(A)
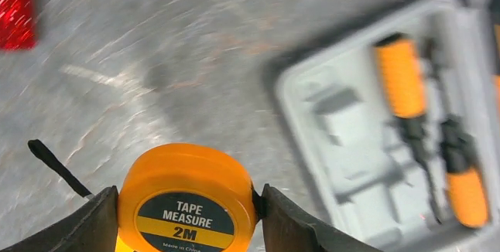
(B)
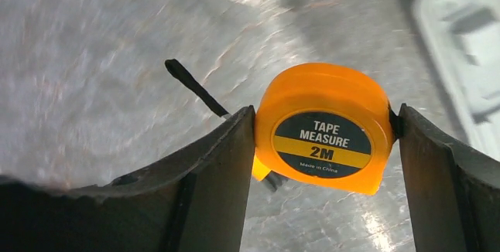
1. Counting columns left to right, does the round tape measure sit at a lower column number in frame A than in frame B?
yes
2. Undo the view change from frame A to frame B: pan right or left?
right
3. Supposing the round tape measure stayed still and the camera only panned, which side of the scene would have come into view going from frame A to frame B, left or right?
left
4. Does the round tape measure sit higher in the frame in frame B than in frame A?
yes
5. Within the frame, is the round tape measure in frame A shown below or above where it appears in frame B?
below
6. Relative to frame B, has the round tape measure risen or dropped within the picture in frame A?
dropped
